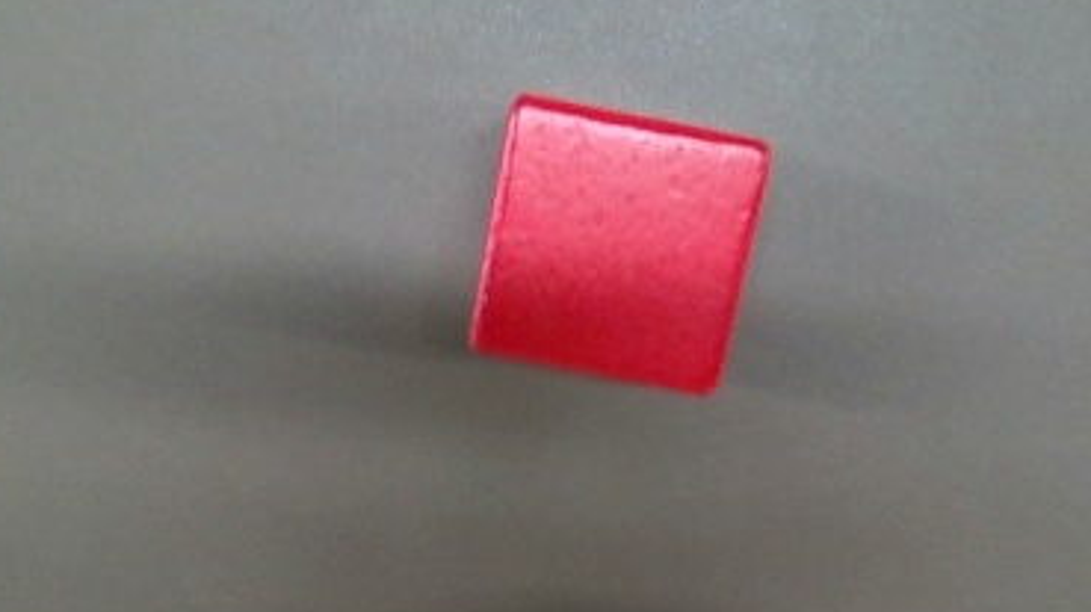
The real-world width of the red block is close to 1.9 in.
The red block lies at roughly 8.4 in from the camera.
